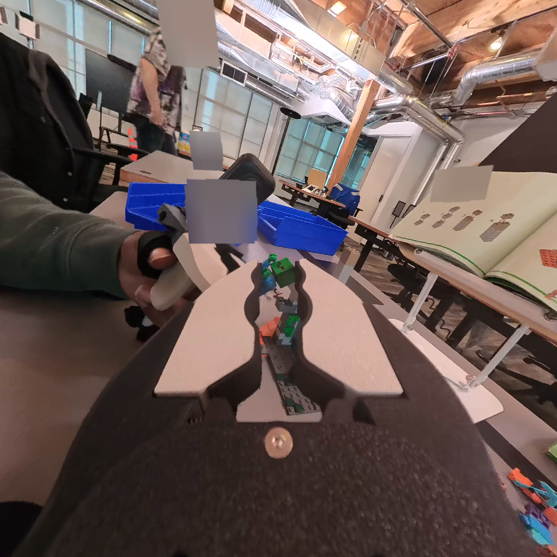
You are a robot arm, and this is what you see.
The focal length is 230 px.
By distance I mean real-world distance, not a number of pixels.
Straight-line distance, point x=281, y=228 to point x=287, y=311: 0.468 m.
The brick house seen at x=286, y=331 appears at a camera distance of 0.315 m.
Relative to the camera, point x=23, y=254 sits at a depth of 0.240 m.
